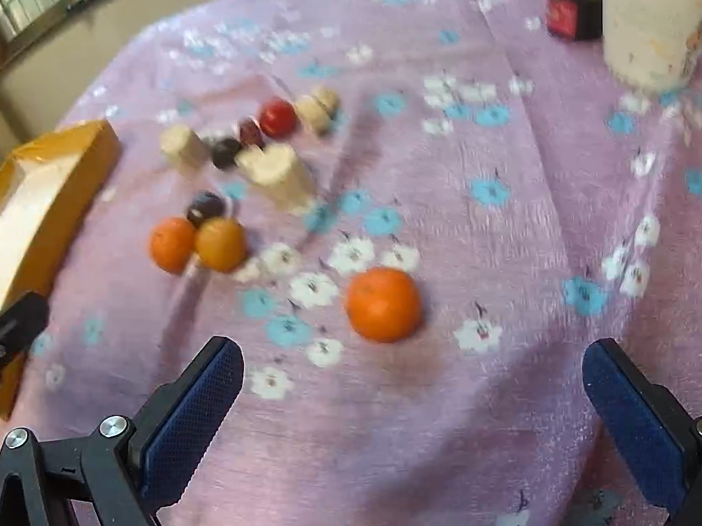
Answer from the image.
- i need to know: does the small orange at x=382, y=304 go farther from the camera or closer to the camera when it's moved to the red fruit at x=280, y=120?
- Farther.
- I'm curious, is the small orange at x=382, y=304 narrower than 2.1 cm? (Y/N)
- N.
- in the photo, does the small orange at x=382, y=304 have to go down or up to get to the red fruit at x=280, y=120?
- Up.
